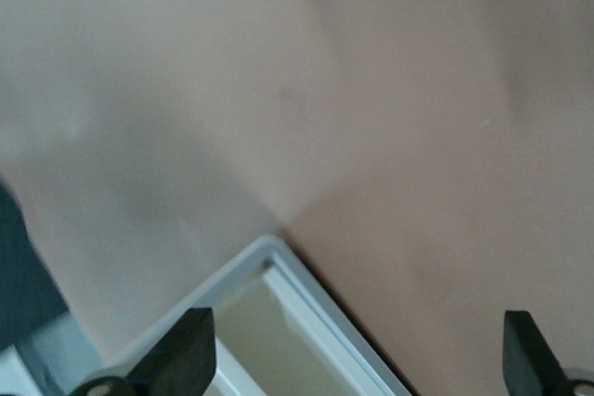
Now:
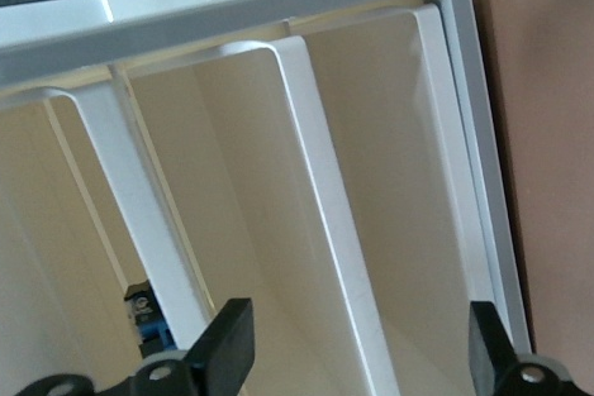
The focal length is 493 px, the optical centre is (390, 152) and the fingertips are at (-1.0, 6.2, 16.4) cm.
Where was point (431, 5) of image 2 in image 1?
[270, 267]
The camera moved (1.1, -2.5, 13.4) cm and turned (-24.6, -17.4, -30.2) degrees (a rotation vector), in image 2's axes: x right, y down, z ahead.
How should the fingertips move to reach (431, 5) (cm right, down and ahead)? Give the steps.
In image 1: (270, 267)
Lens distortion: small, but the shift is too small to rely on once the turn is undone
Estimated depth ≈ 21.5 cm
Right of the camera = (x − centre x) × depth / focal length = (431 − 390) × 21.5 / 493 = 1.8 cm
Down from the camera = (y − centre y) × depth / focal length = (5 − 152) × 21.5 / 493 = -6.4 cm
From the fingertips = (right, down, depth) − fingertips = (1.8, -6.4, 21.5) − (-1.0, 6.2, 16.4) = (2.8, -12.6, 5.1) cm
Is that point where the fingertips would close? no
